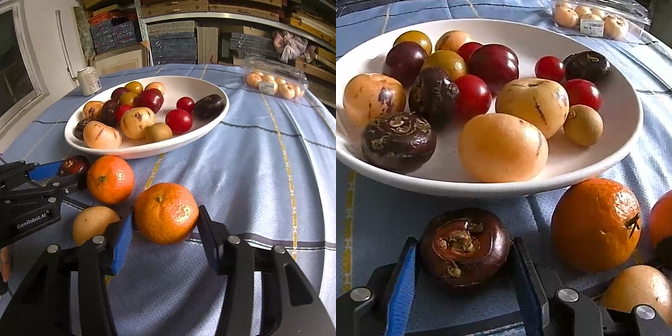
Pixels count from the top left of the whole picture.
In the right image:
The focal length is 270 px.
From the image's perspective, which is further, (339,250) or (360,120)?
(360,120)

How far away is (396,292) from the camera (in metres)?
0.075

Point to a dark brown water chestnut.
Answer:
[464, 248]

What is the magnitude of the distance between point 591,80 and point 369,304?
0.223m

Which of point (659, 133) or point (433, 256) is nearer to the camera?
point (433, 256)

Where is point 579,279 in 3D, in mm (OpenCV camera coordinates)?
(40, 56, 126)

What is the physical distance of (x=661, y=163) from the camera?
0.637 ft

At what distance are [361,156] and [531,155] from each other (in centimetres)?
9.3

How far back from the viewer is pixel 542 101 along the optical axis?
0.148m

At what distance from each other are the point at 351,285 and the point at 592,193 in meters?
0.124

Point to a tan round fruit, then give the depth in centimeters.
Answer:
[642, 292], 9.5 centimeters

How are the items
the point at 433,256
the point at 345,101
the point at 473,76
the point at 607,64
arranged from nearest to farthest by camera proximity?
the point at 433,256 → the point at 345,101 → the point at 473,76 → the point at 607,64

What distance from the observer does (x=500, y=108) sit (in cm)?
15.7

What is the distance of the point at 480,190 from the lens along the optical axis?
0.108m

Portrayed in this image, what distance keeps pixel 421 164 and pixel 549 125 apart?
7.5 cm

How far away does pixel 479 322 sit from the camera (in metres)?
0.108

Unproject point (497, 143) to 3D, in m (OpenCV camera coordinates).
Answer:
(-0.003, -0.011, 0.115)

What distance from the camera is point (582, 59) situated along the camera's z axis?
0.717ft

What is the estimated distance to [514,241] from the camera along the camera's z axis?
115 mm
